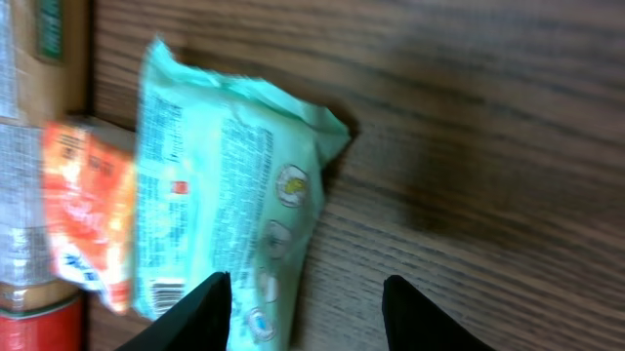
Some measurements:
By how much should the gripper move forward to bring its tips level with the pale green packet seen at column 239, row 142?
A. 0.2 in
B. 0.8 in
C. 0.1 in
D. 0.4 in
B.
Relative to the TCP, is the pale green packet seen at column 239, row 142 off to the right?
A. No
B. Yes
A.
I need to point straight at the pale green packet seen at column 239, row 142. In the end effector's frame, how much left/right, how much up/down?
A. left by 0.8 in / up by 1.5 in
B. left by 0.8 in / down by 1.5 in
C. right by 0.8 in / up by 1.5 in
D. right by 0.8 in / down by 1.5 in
A.
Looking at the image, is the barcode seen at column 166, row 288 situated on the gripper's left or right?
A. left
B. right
A.
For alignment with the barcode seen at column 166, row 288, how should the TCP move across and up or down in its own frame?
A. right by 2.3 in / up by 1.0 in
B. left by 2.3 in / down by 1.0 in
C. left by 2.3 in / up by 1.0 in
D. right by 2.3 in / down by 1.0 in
B.
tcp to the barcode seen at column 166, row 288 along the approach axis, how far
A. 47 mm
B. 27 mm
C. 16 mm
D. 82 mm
B.
